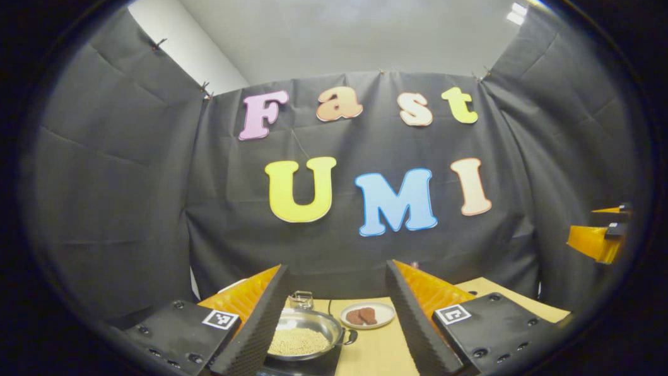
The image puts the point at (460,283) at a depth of 74.2 cm.
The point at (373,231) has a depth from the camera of 89.2 cm.
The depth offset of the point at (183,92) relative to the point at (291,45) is -114.3 cm.
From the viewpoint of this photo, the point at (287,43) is 199.8 cm away.
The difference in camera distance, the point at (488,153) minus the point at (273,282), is 72.0 cm.
